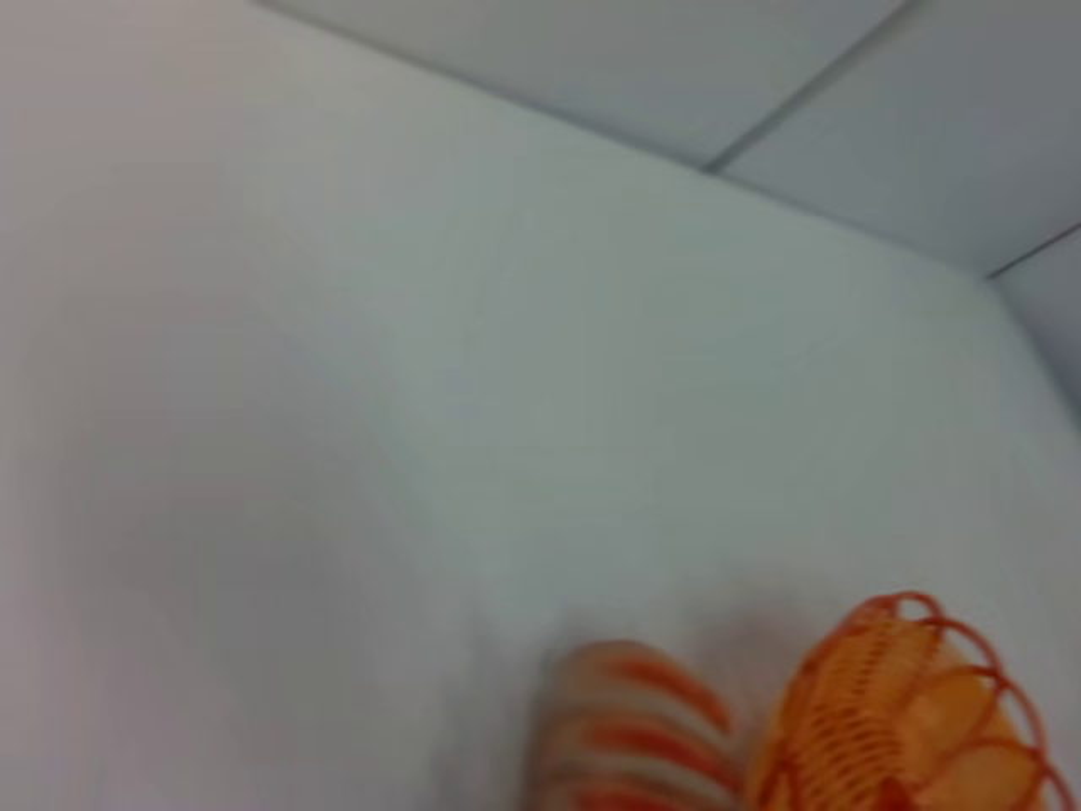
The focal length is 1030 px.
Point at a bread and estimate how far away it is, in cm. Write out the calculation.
Location: (635, 735)
Opposite edges: (534, 725), (730, 725)
Span in the image = 730 - 534 = 196 px
True span ≈ 5.2 cm
Distance from the camera = focal length · true span / span in the image = 1030 · 5.2 / 196 = 27.3 cm
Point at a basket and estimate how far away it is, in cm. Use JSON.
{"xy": [896, 727], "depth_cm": 36.5}
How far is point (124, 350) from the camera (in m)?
0.245
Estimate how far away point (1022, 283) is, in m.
0.796
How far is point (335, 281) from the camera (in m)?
0.305
